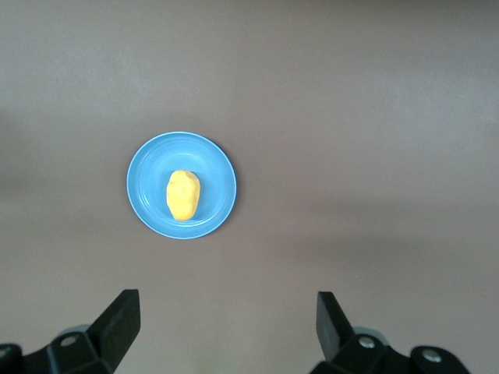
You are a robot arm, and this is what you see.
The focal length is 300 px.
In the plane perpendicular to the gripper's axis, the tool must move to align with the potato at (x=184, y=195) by 10 cm to the left and 1 cm up.
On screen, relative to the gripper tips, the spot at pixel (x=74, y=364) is lower.
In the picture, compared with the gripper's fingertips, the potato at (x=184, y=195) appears higher.
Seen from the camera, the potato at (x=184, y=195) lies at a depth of 52 cm.
